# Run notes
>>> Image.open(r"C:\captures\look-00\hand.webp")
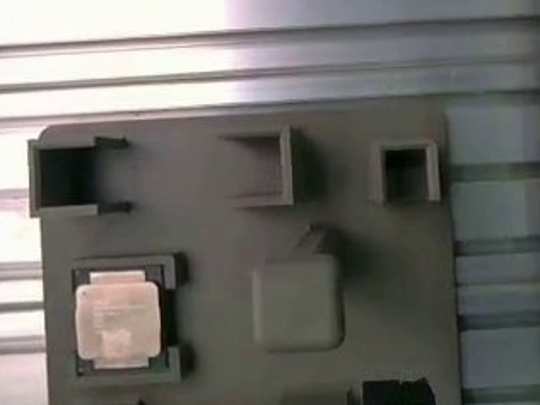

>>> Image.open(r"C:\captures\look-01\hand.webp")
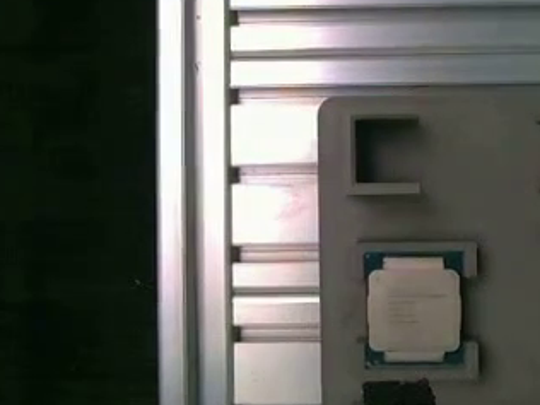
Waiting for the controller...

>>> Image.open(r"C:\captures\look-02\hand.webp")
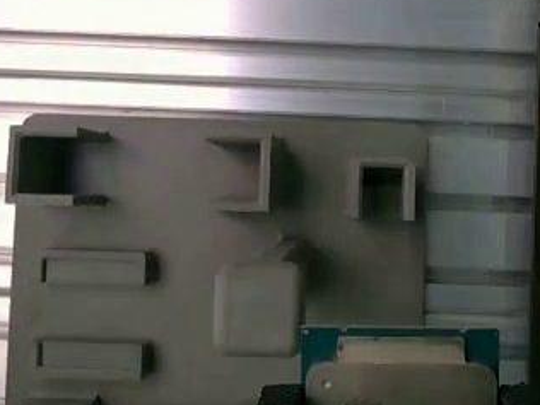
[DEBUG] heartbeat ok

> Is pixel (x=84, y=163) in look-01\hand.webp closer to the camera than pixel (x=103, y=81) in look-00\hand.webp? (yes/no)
No.
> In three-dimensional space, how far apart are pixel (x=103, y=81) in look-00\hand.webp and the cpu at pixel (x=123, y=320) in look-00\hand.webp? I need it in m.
Approx. 0.128 meters.
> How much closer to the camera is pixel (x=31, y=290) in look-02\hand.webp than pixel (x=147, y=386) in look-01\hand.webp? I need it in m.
0.853 meters.
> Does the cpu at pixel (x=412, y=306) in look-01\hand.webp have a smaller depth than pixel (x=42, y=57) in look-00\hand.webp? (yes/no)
Yes.
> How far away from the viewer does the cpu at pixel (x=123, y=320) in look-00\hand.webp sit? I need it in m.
Approx. 0.362 meters.
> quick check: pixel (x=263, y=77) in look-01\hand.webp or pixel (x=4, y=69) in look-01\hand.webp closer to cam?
Pixel (x=263, y=77) in look-01\hand.webp.
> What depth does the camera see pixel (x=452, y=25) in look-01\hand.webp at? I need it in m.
Approx. 0.328 meters.
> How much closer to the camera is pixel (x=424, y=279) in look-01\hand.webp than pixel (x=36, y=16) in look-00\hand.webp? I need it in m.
0.068 meters.
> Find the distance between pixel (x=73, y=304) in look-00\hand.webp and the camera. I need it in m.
Approx. 0.379 meters.
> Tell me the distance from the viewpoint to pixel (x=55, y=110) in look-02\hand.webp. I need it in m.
Approx. 0.386 meters.
